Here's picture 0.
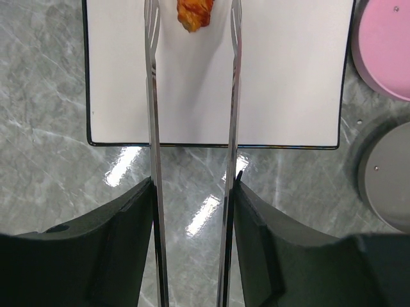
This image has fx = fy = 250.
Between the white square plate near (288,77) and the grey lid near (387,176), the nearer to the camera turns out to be the white square plate.
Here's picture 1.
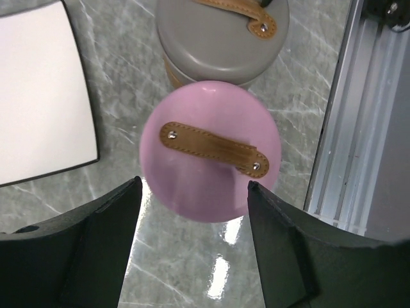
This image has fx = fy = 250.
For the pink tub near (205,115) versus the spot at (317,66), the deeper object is the spot at (317,66).
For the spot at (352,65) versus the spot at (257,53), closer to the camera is the spot at (257,53).
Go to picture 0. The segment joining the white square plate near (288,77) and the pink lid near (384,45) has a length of 9 centimetres.
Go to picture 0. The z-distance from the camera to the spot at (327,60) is 21 centimetres.
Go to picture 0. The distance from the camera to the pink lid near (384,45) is 22 centimetres.
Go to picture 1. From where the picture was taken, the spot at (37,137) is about 32 centimetres away.
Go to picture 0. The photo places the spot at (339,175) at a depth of 26 centimetres.
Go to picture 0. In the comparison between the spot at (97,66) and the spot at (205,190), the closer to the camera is the spot at (97,66).
